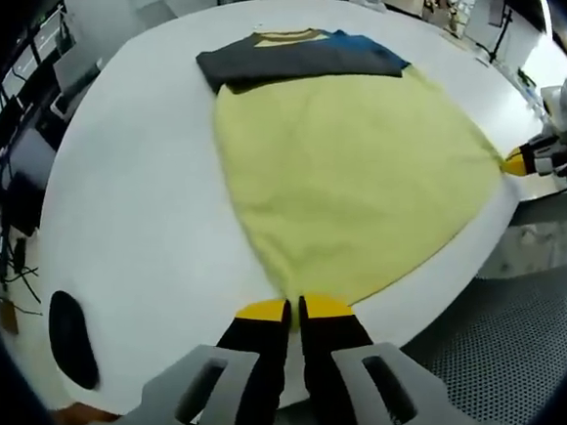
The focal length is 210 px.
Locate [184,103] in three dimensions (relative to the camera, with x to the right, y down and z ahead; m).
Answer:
(-0.122, -0.130, 0.204)

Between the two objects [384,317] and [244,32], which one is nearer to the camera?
[384,317]

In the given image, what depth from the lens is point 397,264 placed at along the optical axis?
131 mm

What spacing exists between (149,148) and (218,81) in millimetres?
112

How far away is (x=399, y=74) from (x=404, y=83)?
27 mm

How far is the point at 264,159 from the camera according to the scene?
0.544 feet

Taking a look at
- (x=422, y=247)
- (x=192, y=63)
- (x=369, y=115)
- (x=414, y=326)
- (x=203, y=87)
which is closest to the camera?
(x=414, y=326)

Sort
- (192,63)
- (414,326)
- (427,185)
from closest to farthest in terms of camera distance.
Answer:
(414,326), (427,185), (192,63)

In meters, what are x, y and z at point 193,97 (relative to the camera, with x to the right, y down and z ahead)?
(-0.113, -0.139, 0.208)

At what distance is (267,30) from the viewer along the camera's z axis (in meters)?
0.311

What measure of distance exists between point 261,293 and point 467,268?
0.179m

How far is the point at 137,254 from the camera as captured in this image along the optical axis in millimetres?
134

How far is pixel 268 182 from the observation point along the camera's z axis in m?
0.158

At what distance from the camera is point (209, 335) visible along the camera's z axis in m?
0.114

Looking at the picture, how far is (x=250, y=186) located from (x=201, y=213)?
43mm

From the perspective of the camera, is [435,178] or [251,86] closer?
[435,178]

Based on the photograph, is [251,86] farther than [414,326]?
Yes

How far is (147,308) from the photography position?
11.8cm

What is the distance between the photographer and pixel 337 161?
165 millimetres

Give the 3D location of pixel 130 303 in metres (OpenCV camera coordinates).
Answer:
(-0.121, 0.072, 0.118)

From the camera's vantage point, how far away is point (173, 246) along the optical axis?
0.452 feet

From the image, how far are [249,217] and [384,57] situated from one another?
1.177ft

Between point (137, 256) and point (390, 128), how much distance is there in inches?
10.49
